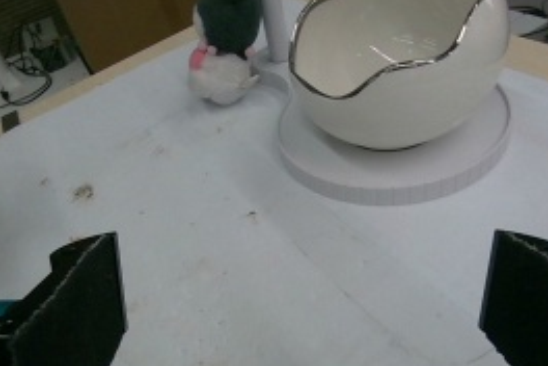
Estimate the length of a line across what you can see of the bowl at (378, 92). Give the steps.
Actual size: about 12.7 cm
Edge pixels: (291, 69), (501, 69)
Apparent size = 501 - 291 = 210 px
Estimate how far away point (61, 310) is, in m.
0.074
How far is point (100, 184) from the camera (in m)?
0.380
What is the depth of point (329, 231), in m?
0.285
